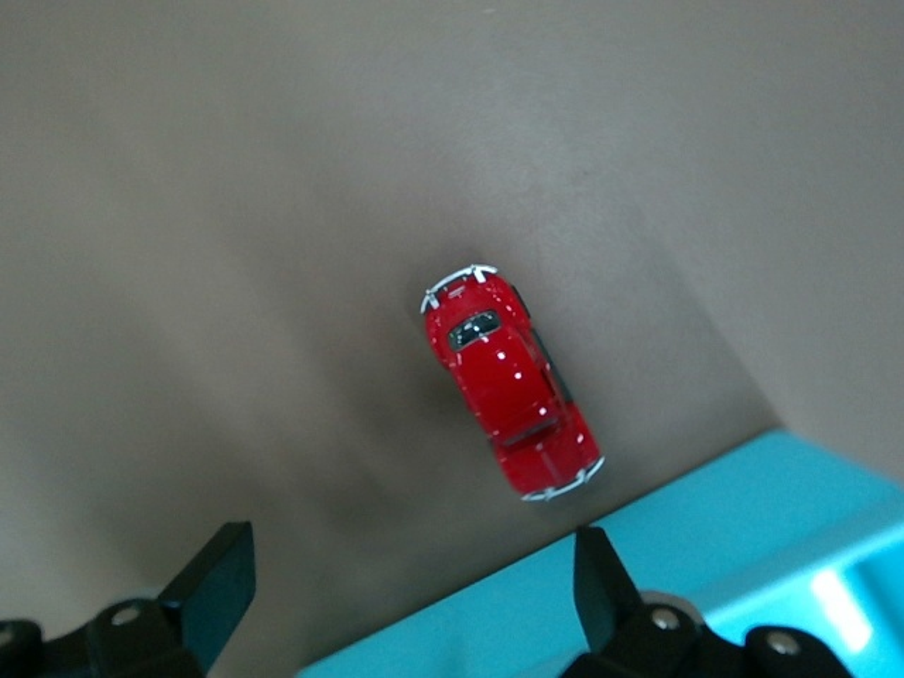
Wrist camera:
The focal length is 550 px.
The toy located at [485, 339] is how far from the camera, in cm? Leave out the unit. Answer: 23.4
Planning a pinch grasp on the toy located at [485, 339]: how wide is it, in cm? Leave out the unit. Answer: 4.2
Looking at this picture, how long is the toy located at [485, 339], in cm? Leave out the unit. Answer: 11.5
